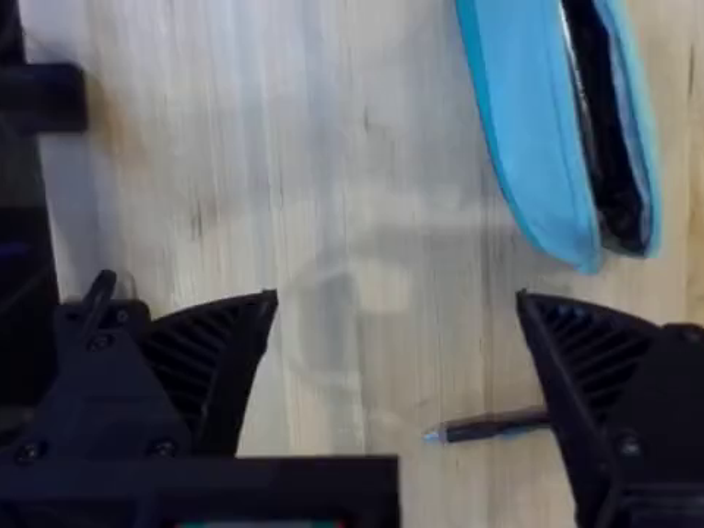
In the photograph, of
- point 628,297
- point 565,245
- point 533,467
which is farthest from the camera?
point 533,467

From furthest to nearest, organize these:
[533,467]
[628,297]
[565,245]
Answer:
[533,467], [628,297], [565,245]

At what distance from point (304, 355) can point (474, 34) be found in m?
0.248

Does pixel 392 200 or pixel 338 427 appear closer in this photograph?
pixel 392 200

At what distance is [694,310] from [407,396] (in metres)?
0.209

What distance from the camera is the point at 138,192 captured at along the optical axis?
0.401 m

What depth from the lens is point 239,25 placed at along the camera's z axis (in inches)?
14.53

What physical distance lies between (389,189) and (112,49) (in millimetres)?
217

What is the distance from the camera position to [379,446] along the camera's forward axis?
40.4 cm

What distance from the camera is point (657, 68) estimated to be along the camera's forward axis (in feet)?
1.084

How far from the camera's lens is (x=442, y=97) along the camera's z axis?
1.166 ft

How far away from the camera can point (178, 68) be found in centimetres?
38.1

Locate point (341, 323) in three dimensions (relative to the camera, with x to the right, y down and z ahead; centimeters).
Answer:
(-0.8, 4.3, 39.3)

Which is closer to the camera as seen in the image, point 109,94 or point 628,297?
point 628,297

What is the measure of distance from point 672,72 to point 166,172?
0.350 m

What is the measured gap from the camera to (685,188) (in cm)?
34.0

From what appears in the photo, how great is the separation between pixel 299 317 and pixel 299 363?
0.114 feet

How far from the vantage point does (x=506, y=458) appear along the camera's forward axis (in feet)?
1.276

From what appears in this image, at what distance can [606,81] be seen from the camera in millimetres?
261

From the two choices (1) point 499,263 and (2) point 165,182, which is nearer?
(1) point 499,263

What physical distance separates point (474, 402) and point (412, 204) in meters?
0.151

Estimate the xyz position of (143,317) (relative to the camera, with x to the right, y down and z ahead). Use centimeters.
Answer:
(-15.4, 4.0, 41.1)

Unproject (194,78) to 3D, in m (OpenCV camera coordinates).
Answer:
(-0.109, -0.129, 0.380)
